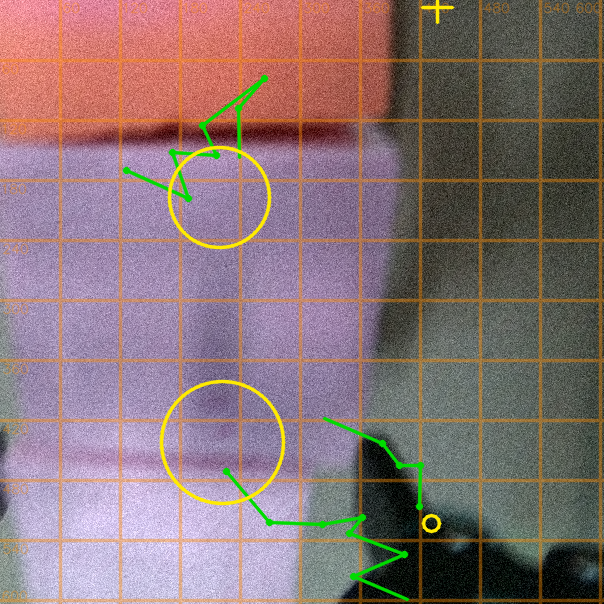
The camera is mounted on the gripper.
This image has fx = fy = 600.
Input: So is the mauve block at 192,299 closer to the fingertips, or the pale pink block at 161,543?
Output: The nearer one: the pale pink block.
